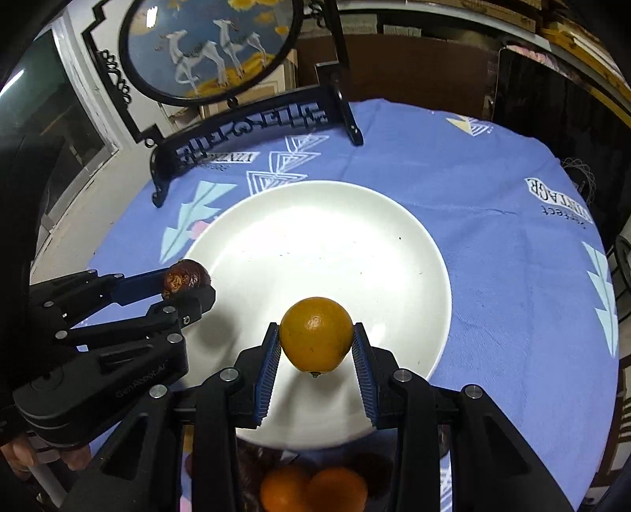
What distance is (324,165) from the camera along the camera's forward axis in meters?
0.33

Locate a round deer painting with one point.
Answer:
[213,43]

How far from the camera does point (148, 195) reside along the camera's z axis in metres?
0.40

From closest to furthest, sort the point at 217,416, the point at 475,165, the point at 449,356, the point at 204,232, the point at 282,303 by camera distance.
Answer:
1. the point at 217,416
2. the point at 449,356
3. the point at 282,303
4. the point at 204,232
5. the point at 475,165

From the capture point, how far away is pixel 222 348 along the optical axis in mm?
201

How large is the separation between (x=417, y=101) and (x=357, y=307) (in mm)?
982

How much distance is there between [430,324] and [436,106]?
39.06 inches

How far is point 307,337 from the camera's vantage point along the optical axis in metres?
0.10

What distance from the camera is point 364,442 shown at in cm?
13.8

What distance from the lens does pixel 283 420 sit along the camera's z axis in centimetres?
15.8

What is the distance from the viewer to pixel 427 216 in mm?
249

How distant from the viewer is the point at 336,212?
255mm

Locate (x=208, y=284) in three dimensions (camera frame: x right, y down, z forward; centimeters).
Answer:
(-7.8, 1.2, 16.2)

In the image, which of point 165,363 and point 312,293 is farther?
point 312,293

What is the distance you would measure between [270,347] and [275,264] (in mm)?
153

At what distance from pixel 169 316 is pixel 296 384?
11.7cm

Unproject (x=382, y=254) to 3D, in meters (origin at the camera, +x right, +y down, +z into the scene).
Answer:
(0.062, -0.013, 0.225)

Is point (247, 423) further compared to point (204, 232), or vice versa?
point (204, 232)
